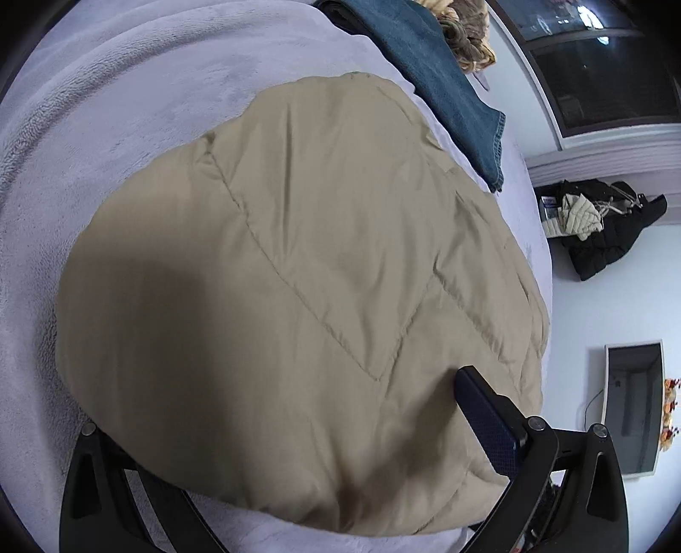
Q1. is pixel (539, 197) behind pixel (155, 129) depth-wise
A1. Yes.

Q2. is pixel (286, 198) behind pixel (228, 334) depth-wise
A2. Yes.

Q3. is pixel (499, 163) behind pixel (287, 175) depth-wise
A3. Yes.

